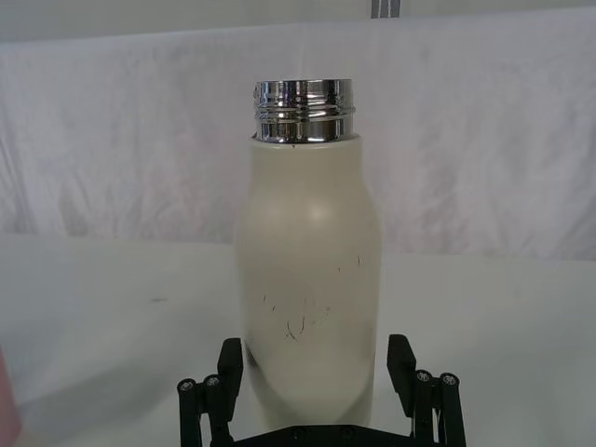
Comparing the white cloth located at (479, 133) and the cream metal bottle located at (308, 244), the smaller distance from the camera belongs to the cream metal bottle.
